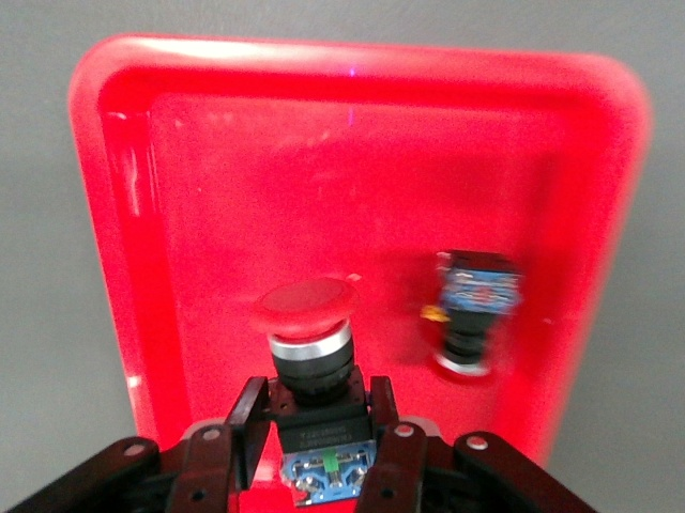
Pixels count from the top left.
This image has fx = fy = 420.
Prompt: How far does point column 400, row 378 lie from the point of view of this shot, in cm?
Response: 27.8 cm

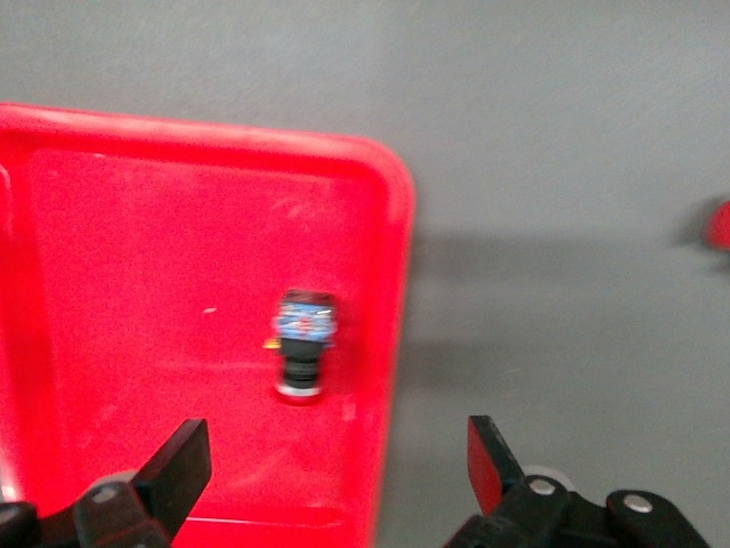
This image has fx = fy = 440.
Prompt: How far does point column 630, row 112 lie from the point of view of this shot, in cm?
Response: 27.5 cm

